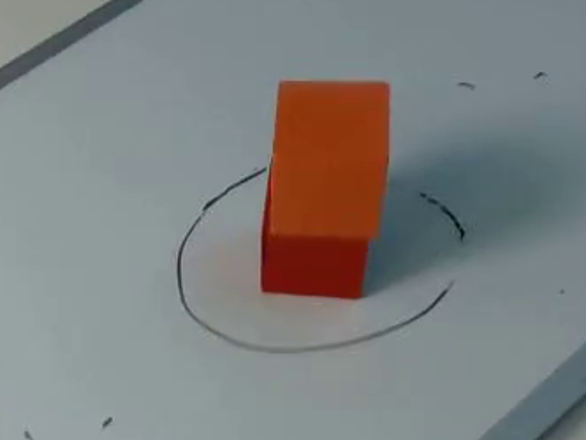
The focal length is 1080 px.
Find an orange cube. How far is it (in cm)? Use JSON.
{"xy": [331, 157], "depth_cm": 47.3}
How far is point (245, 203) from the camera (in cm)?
58.4
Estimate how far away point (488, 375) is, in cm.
50.4
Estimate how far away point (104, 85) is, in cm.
66.4
